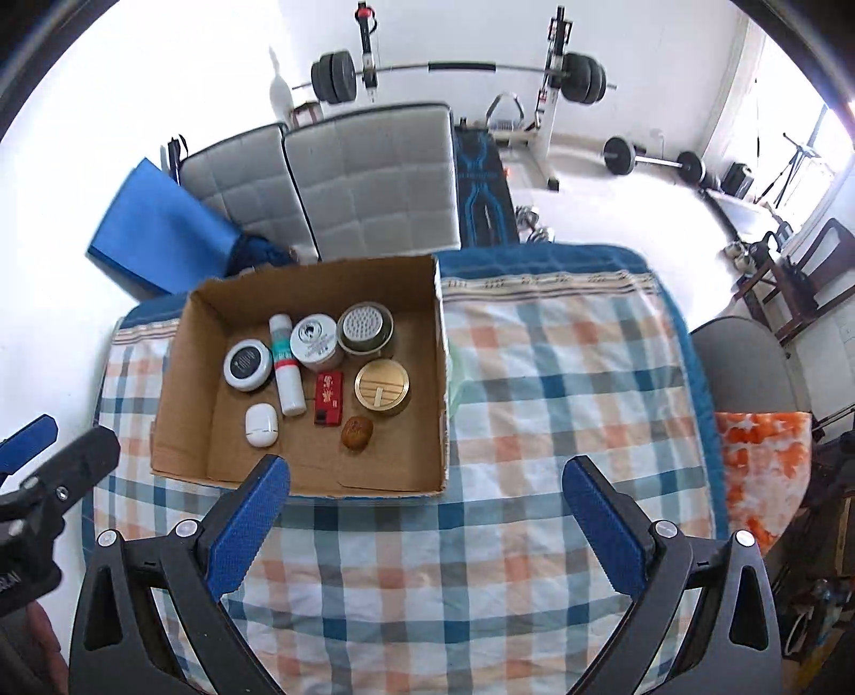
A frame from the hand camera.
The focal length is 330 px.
> Provide the 3D position vector of the gold lid in the camera's frame, axes x right, y down, z forward, in millimeters.
(-49, 21, 380)
> Estimate the offset from the camera to the white tube in millimeters, expressed along x right, y down, z forward.
(-170, 22, 394)
